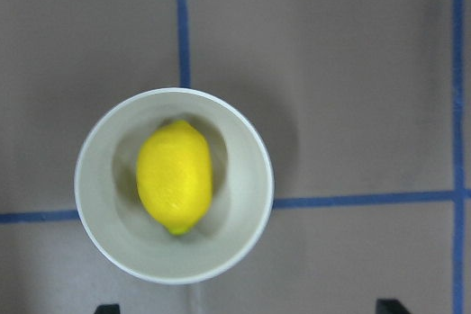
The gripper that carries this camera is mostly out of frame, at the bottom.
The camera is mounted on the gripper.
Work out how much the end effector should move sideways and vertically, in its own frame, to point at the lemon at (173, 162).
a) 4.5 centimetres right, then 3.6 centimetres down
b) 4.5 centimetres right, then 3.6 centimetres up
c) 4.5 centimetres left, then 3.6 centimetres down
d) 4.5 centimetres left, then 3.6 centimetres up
d
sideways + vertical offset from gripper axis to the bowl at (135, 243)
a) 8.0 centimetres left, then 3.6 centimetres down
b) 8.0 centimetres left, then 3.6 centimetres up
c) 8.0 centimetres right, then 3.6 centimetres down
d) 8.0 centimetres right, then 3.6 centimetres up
a
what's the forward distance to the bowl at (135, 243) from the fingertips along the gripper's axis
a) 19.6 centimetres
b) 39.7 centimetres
a
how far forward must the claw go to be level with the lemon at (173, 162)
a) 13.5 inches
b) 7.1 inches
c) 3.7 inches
b
